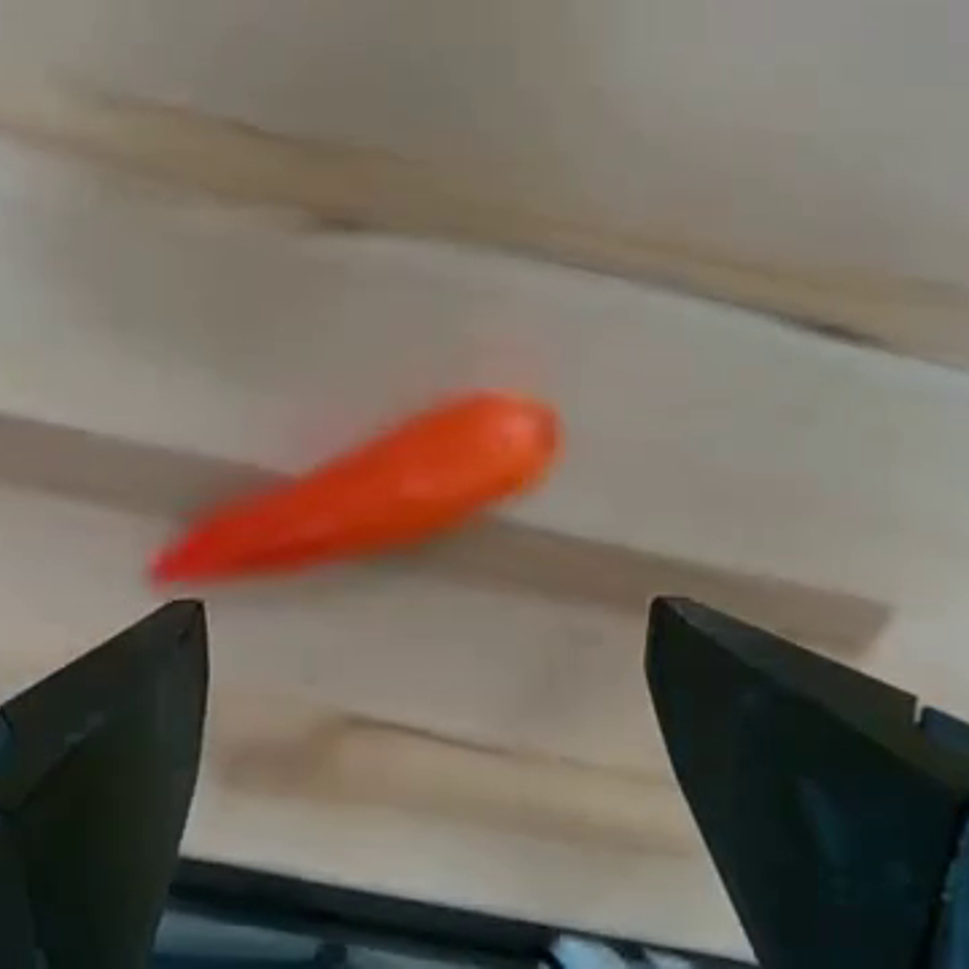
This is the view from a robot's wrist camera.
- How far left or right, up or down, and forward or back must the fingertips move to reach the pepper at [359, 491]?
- Left by 1.1 centimeters / up by 1.6 centimeters / forward by 0.8 centimeters.
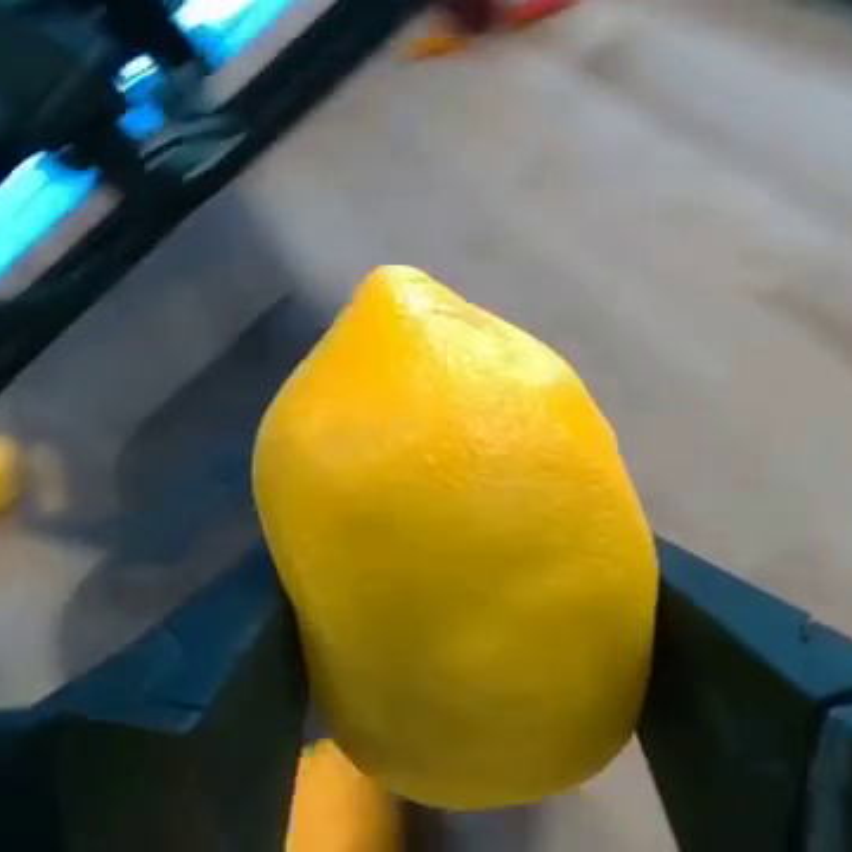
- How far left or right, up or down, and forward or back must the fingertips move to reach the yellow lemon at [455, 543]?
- Left by 0.5 centimeters / up by 1.6 centimeters / back by 2.5 centimeters.
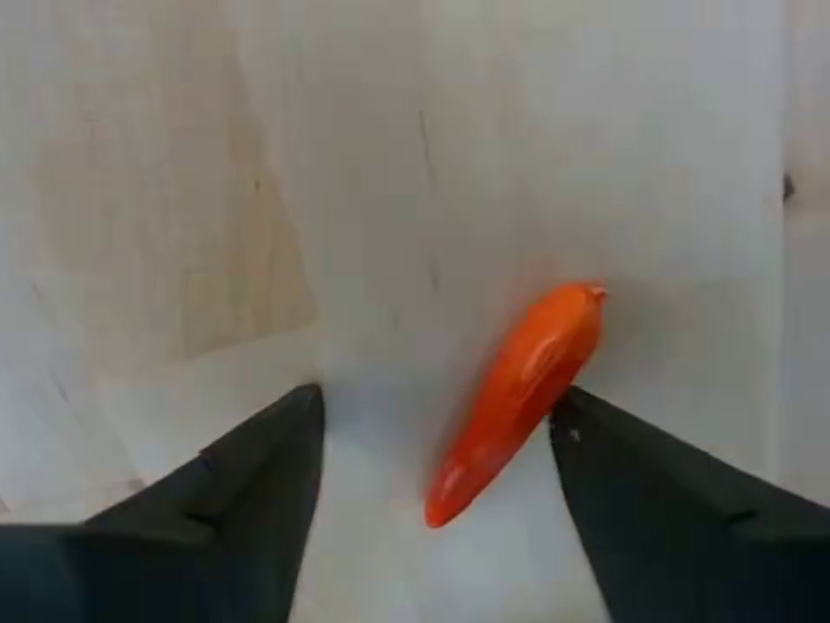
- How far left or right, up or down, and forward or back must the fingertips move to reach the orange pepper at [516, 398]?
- Right by 1.2 centimeters / up by 0.8 centimeters / back by 0.9 centimeters.
